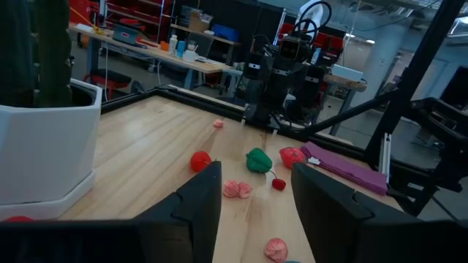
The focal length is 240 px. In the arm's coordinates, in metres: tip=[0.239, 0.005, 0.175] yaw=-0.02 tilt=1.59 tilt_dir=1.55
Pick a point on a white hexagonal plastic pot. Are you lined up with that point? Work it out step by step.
White hexagonal plastic pot: at (47, 134)
Going straight down, the gripper lands: below the picture
Offset right in the picture ≈ -0.180 m
Offset up in the picture ≈ 0.121 m
Picture right, in the arm's axes = (cos(yaw), sin(yaw)) = (cos(-0.02), sin(-0.02)) = (1.000, -0.020)
Picture up, in the arm's axes = (-sin(yaw), cos(yaw)) = (0.020, 1.000)
Move = offset right × picture right + offset up × picture up = -0.180 × (1.000, -0.020) + 0.121 × (0.020, 1.000) = (-0.178, 0.125) m
Goal = tip + move = (0.239, 0.005) + (-0.178, 0.125) = (0.061, 0.130) m
Length of the move = √((-0.178)² + 0.125²) = 0.218 m
Lined up (within 0.02 m)? 0.218 ≥ 0.02, so no
